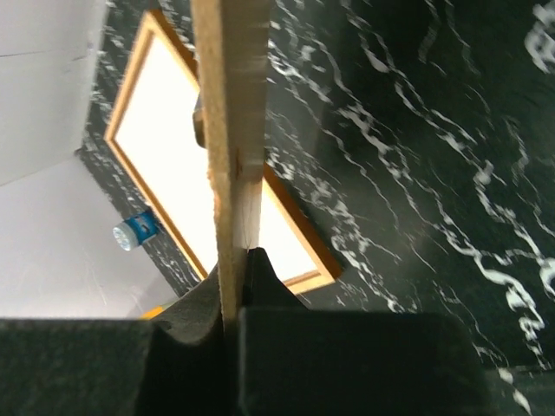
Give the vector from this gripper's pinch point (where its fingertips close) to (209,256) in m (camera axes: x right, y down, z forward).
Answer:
(-0.118, 0.074, 0.571)

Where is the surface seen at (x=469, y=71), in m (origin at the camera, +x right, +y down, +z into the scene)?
(0.153, -0.109, 0.306)

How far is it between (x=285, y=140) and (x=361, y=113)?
0.112m

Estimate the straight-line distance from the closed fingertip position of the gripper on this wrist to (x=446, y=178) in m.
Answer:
0.274

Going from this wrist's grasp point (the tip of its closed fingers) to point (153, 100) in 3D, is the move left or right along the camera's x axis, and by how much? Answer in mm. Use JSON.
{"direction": "left", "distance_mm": 186}

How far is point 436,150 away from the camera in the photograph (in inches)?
13.80

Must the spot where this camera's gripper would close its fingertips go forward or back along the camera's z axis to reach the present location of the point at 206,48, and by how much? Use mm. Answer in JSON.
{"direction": "back", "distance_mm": 85}

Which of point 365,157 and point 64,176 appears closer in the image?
point 365,157

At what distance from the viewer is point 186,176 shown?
0.642 meters

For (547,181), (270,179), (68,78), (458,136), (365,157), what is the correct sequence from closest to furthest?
(547,181) < (458,136) < (365,157) < (270,179) < (68,78)

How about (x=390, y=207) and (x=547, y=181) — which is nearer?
(x=547, y=181)

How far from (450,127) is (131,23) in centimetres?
48.2

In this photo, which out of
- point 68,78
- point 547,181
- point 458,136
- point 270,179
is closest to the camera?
point 547,181

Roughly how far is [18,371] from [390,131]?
376mm

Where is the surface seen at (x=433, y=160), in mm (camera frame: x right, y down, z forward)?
(146, -44, 357)

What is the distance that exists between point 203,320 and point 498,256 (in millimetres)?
360

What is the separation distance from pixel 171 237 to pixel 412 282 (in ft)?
1.723

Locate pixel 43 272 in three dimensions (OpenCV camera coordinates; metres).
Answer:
(-0.529, 0.146, 0.823)

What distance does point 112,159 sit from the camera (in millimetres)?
814

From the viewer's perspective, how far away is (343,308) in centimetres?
53.6

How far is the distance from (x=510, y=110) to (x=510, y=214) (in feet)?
0.302

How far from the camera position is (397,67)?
1.115 feet

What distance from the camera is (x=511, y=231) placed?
34.1 cm

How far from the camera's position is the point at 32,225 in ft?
2.787

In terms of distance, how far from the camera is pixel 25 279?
2.627 feet

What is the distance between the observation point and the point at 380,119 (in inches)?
14.67
